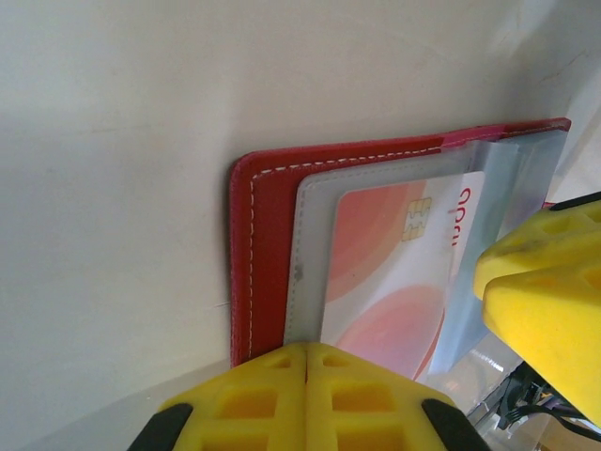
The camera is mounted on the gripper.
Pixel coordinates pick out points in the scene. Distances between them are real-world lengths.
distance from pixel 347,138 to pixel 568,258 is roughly 77 mm
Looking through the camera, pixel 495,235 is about 135 mm away.
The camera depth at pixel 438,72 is 93 mm.
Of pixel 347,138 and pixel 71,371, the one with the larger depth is pixel 347,138.
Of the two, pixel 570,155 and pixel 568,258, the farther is pixel 570,155.
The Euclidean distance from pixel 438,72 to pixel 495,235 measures 70 mm.
